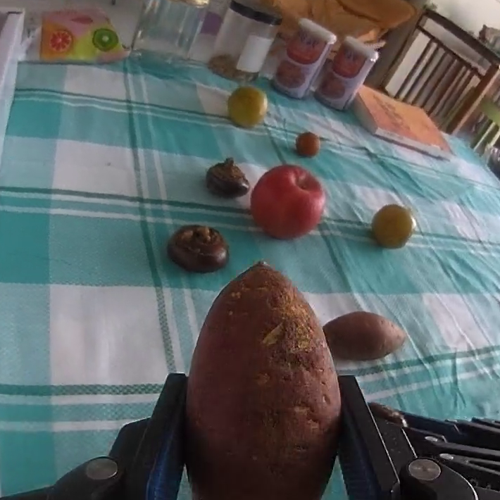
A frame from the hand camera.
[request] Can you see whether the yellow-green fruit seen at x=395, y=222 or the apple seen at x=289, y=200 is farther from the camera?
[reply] Probably the yellow-green fruit.
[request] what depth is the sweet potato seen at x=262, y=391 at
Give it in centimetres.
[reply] Somewhere near 9.6 cm.
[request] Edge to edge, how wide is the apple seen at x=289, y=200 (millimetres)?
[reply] Roughly 69 mm.
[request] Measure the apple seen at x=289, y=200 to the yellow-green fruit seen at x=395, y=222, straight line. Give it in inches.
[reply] I'd say 5.6 in.
